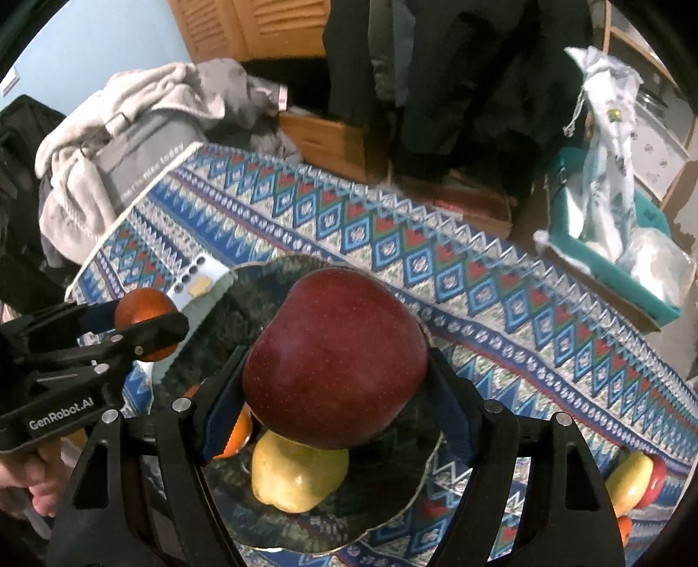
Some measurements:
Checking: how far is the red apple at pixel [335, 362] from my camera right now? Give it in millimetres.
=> 82 mm.
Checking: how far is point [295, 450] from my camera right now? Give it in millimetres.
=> 146 mm.
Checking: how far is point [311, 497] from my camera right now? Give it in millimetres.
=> 127 mm.
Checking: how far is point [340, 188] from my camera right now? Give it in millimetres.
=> 298 mm.
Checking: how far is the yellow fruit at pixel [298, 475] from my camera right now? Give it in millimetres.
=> 133 mm.
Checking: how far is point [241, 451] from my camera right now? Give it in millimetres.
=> 193 mm.
